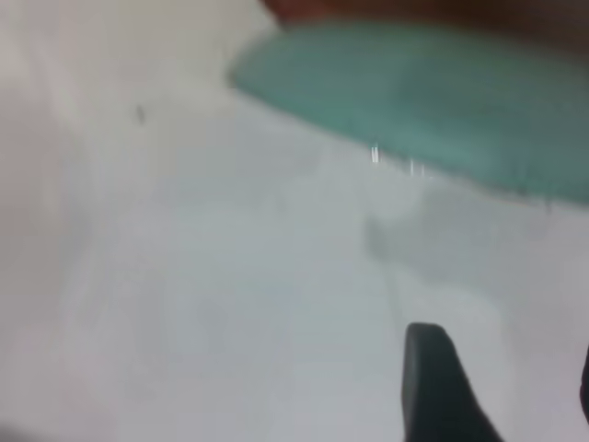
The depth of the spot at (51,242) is 37.3 centimetres.
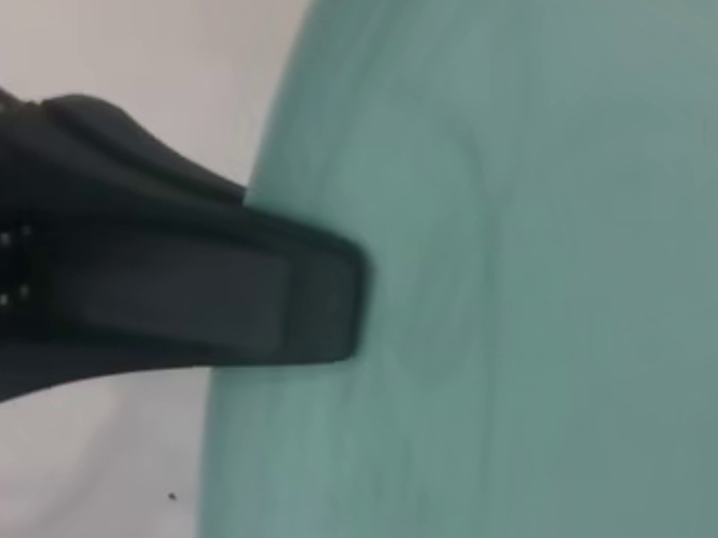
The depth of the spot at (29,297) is 25.5 centimetres.
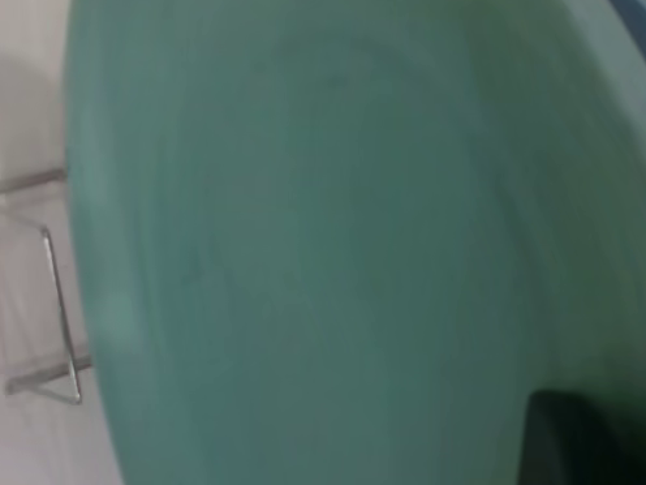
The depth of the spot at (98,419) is 36.5 centimetres.
